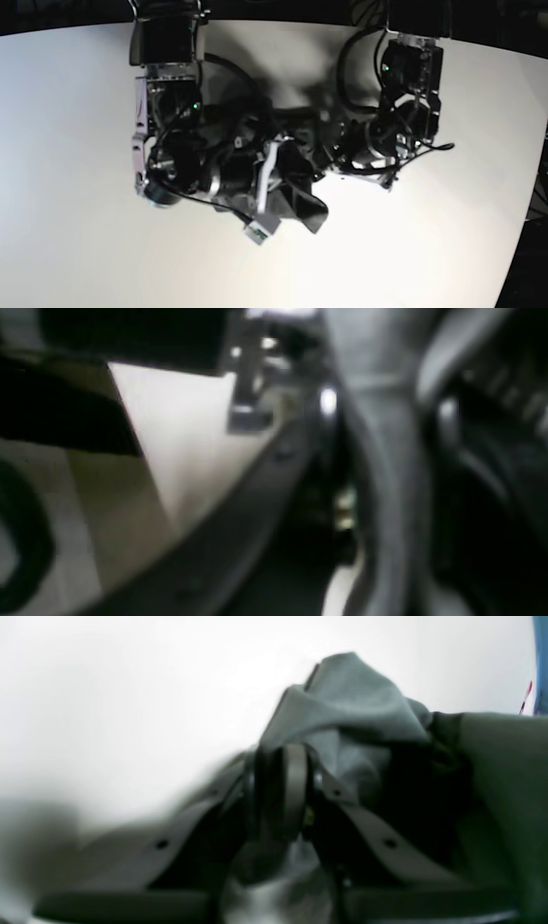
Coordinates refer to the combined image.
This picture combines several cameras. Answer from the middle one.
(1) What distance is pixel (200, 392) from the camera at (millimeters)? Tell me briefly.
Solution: 318 mm.
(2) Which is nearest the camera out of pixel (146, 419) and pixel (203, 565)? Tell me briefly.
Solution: Pixel (203, 565), by the look of it.
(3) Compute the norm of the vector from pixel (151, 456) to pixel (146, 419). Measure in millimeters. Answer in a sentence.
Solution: My estimate is 24 mm.
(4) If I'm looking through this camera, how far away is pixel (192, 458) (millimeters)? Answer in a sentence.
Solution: Pixel (192, 458) sits about 319 mm away.
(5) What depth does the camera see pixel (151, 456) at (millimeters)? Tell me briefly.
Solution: About 341 mm.
